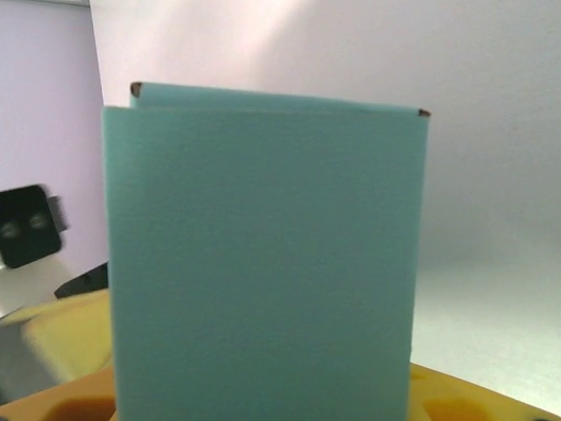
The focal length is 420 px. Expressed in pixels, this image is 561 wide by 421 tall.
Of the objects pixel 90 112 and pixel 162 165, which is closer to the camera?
pixel 162 165

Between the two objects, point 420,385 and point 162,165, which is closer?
point 162,165

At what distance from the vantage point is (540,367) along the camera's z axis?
0.13 m

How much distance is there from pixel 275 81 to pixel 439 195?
4.73 inches

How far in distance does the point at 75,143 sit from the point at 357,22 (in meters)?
0.60

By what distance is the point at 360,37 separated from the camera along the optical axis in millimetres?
174

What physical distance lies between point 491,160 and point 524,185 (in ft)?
0.04

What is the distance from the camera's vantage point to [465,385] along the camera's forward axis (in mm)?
75

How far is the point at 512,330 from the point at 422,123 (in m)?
0.11

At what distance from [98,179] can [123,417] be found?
0.68m

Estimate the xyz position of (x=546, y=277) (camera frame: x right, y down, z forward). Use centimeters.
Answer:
(7.8, 2.0, 12.3)

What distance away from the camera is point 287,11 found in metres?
0.21

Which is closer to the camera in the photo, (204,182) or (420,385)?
(204,182)

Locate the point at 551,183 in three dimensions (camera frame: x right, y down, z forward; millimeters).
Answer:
(77, -7, 119)

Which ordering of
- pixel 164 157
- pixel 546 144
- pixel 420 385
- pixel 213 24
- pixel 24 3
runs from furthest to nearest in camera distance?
pixel 24 3
pixel 213 24
pixel 546 144
pixel 420 385
pixel 164 157

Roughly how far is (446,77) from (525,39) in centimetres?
2.6

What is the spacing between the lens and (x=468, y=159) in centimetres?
13.9

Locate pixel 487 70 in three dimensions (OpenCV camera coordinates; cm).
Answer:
(6.4, -4.3, 13.0)

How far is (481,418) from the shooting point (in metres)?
0.07

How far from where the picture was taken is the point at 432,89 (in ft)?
0.48

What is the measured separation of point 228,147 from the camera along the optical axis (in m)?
0.05

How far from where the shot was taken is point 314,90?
203 mm

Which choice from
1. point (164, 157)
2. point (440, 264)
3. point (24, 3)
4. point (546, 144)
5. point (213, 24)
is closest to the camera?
point (164, 157)
